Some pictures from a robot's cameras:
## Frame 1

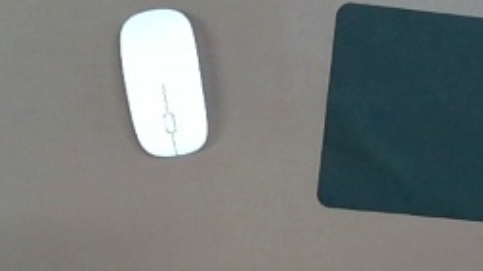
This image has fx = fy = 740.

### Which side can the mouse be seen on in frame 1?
left

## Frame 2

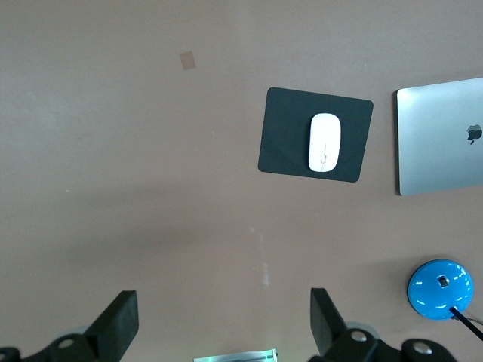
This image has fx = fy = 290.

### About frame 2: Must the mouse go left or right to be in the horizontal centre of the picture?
left

